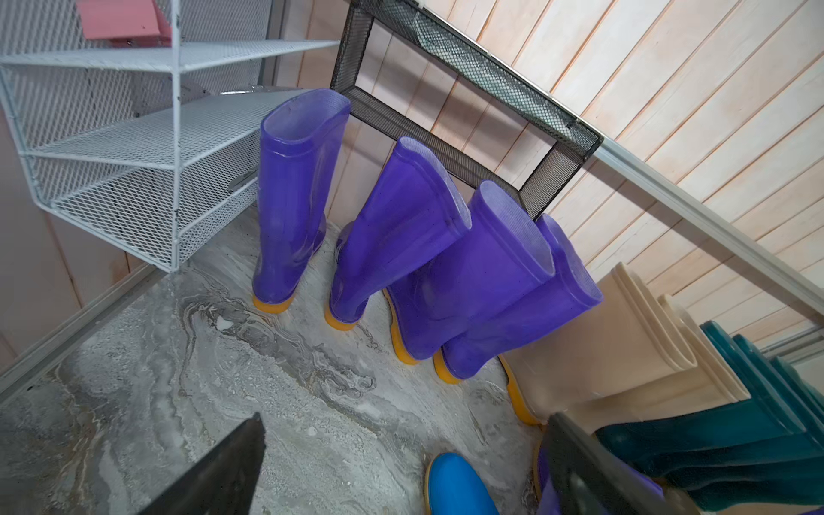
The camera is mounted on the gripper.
Prompt: How much should the claw move across and up or down to aim at the purple rain boot at (301, 129), in cm? No need to be exact. Tell me briefly.
Response: 9 cm to the left and 7 cm up, roughly.

Prompt: What's the fingertip-to-target distance if the target is the glossy purple rubber boot at (571, 294), in cm? No need to be exact. Tell me briefly.
Response: roughly 29 cm

Prompt: Robot, how far forward along the tool axis is the purple rain boot at (301, 129) from your fingertips, in cm? No need to be exact. Tell me briefly.
Response: 22 cm along the approach axis.

